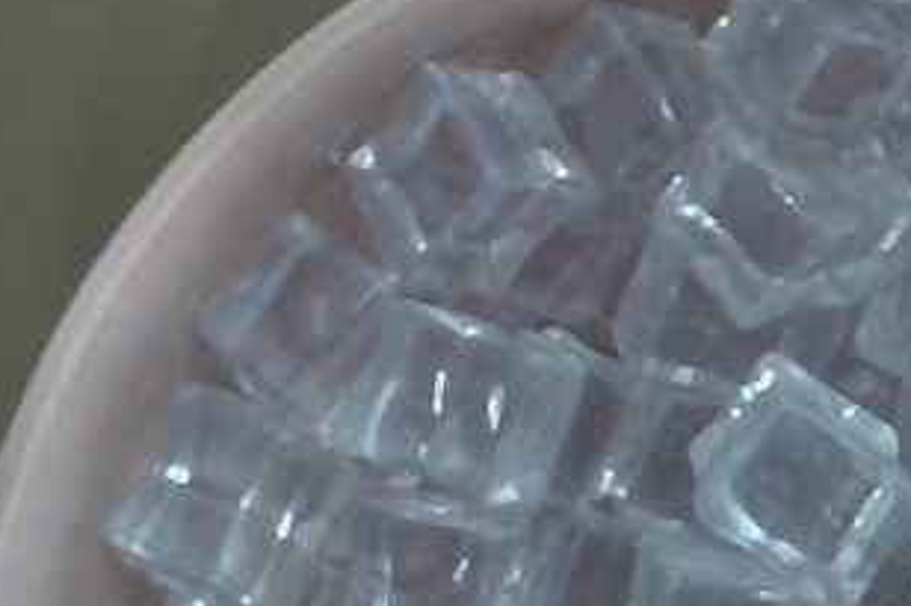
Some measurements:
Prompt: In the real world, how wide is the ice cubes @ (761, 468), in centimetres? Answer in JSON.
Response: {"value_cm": 2.7}

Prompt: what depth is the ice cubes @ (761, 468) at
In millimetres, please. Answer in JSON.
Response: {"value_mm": 173}

